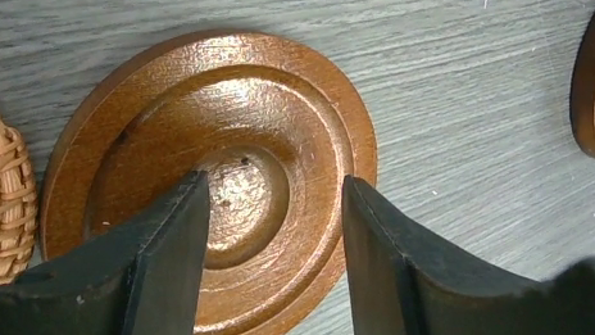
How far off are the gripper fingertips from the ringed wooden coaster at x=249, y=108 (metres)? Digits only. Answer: 0.023
